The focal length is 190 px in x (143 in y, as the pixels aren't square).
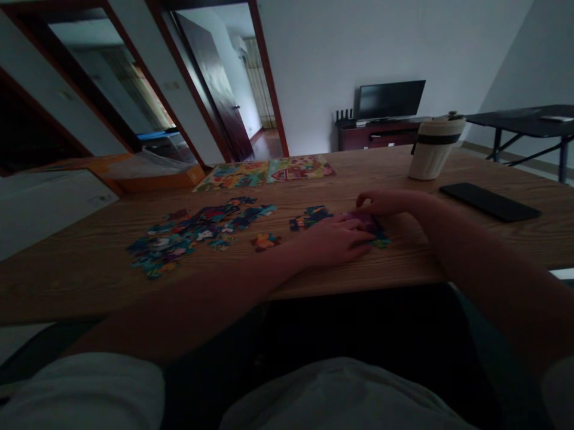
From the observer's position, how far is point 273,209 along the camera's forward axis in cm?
46.3

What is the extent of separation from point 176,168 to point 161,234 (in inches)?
13.32

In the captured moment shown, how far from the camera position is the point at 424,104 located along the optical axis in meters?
2.06

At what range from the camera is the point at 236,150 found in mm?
3039

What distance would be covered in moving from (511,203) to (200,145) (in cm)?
301.8

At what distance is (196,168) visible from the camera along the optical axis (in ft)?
2.29

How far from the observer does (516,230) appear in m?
0.29

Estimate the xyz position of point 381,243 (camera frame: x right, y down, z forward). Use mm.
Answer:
(164, 64, 312)

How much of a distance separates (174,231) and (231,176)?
14.02 inches

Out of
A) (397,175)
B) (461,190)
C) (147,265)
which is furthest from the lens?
(397,175)

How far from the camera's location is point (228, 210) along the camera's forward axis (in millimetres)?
489

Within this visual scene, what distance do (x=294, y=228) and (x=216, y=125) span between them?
9.064ft

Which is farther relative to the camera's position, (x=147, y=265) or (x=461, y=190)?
(x=461, y=190)

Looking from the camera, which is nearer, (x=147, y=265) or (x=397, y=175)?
(x=147, y=265)

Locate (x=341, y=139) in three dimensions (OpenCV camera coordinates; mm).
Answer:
(728, -1318, 2403)

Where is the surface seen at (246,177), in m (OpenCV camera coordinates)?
(-0.139, -0.177, 0.687)

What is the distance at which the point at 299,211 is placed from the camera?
1.439 feet

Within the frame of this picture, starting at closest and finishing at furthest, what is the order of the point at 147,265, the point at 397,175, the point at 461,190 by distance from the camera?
the point at 147,265, the point at 461,190, the point at 397,175

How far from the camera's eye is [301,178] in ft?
2.01

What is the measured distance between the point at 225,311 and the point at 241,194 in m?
0.40

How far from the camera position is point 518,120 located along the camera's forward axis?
116.7 cm

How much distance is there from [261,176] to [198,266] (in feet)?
1.50
